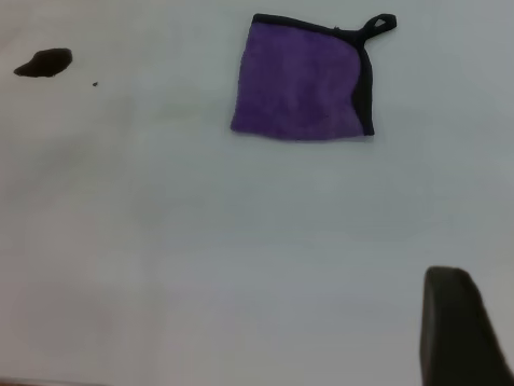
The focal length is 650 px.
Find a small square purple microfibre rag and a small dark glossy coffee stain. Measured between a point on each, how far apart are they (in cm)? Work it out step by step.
Small square purple microfibre rag: at (305, 72), depth ~ 57.0 cm
Small dark glossy coffee stain: at (51, 61), depth ~ 58.1 cm
Offset in the image plane ~ 22.4 cm
Depth offset = 58.1 - 57.0 = 1.1 cm
Straight-line distance = sqrt(offset in the image plane**2 + depth offset**2) = sqrt(22.4**2 + 1.1**2) = 22.4 cm
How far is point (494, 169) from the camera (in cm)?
52.6
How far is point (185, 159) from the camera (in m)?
0.532
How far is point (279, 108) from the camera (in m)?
0.553
